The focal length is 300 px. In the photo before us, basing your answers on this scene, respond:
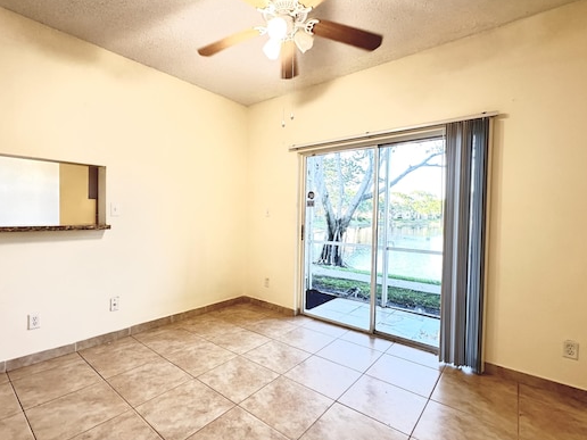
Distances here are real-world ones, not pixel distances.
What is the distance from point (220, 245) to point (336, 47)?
2.54 meters

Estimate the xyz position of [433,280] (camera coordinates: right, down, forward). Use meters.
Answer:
(1.42, 0.62, 3.18)

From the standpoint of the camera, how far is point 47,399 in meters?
1.81

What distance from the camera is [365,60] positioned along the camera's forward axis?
293 cm

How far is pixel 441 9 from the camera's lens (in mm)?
2233

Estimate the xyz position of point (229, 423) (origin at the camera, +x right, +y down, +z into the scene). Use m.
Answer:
(-0.39, 1.20, 1.72)

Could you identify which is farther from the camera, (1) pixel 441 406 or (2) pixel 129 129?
(2) pixel 129 129

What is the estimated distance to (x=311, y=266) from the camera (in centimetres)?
385

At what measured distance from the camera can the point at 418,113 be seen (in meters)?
2.82

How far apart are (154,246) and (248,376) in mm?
1675

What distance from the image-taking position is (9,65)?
2.05 meters

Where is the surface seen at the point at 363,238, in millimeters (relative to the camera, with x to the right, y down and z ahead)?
(747, 199, 3349)

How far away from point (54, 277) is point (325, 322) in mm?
2727

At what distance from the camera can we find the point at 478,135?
2.47 meters

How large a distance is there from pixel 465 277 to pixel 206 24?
2.87 m

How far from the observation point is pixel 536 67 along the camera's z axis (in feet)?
7.65

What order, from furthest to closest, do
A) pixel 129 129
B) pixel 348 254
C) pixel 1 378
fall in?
1. pixel 348 254
2. pixel 129 129
3. pixel 1 378

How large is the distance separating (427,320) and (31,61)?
182 inches

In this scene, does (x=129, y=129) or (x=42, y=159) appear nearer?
(x=42, y=159)

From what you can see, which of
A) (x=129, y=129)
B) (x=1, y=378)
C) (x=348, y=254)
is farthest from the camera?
(x=348, y=254)

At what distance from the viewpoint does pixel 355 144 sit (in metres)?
3.24

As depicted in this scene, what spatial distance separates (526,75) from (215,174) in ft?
10.0

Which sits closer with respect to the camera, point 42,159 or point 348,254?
point 42,159
